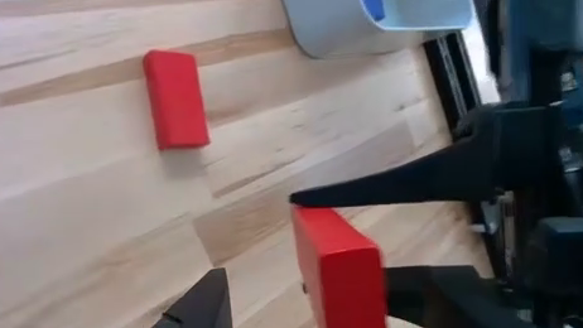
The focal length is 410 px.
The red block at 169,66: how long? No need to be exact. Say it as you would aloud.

six centimetres

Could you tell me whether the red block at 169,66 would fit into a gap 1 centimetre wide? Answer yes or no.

no

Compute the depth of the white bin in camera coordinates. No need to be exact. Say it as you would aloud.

thirty-two centimetres

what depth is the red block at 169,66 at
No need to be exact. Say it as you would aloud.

twenty-six centimetres

